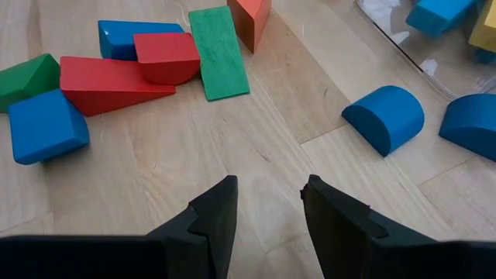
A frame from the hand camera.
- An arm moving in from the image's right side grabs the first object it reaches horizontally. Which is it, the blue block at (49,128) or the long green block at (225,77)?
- the long green block
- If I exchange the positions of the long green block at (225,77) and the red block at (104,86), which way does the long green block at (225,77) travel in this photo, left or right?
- left
